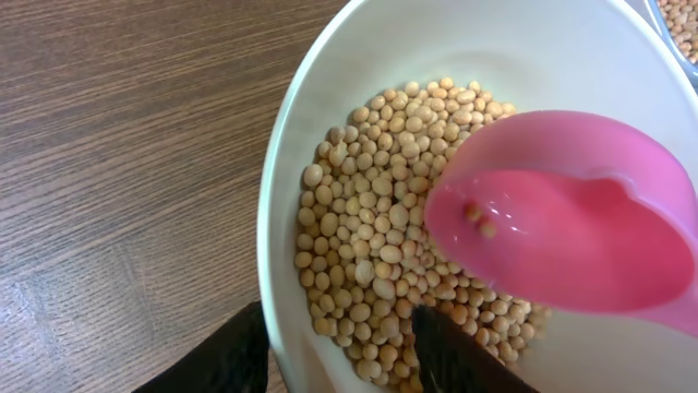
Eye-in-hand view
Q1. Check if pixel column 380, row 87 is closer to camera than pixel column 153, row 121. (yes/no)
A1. yes

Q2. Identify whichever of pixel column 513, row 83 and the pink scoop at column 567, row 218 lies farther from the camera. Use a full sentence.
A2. Measured from the camera, the farther of pixel column 513, row 83 and the pink scoop at column 567, row 218 is pixel column 513, row 83.

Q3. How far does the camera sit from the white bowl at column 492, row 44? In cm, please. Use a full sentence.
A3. The white bowl at column 492, row 44 sits 13.8 cm from the camera.

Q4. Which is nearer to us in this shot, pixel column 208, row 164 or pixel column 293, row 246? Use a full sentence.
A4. Comparing pixel column 208, row 164 with pixel column 293, row 246, the nearer to the camera is pixel column 293, row 246.

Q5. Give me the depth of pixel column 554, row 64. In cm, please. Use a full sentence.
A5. The scene depth at pixel column 554, row 64 is 14.1 cm.

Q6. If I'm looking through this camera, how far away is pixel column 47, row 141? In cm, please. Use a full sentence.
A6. Pixel column 47, row 141 has a depth from the camera of 15.2 cm.

